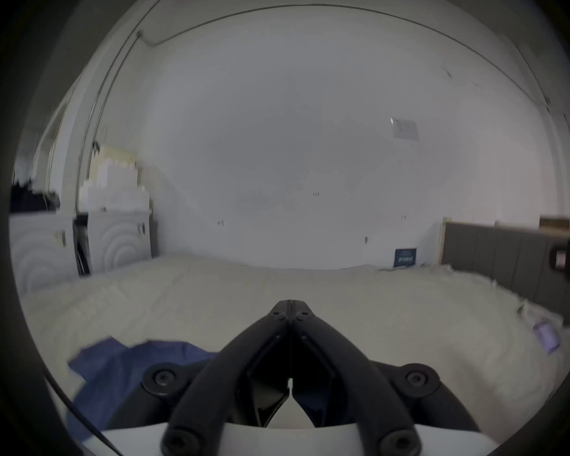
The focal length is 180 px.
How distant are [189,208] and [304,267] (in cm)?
93.7

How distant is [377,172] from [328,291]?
0.82 meters

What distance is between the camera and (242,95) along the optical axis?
1130 mm

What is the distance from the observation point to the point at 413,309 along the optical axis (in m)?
0.51

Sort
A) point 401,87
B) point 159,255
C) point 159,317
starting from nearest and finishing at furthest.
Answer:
point 159,317
point 401,87
point 159,255

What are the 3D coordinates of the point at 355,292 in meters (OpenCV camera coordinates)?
(0.297, 0.277, 0.715)

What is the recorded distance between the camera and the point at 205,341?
15.41 inches

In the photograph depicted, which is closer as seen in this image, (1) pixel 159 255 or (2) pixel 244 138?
(2) pixel 244 138

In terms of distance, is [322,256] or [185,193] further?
[185,193]

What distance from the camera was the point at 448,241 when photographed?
0.90m

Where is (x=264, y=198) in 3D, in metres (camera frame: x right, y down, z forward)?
(-0.132, -0.190, 1.173)

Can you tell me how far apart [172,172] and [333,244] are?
4.374ft

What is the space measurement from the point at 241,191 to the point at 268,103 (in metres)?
0.67

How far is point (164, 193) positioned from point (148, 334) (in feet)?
4.07

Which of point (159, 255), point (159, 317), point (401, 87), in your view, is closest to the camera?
point (159, 317)

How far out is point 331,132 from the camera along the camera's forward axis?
1081 millimetres

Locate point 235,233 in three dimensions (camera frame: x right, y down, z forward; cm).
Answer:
(-33.4, 4.0, 121.6)

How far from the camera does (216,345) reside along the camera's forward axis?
0.38 m

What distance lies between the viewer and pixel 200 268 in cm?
97.4

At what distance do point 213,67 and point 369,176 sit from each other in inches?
63.30

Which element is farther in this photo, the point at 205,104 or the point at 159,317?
the point at 205,104

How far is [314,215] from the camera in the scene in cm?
114.1

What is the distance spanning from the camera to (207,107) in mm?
1171
